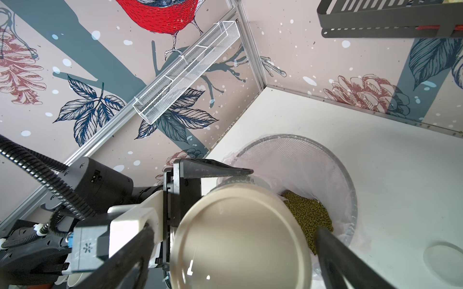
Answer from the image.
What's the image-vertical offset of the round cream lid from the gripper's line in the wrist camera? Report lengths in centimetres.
Down: 0.3 centimetres.
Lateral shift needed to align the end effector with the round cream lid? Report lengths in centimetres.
Right: 0.4 centimetres.
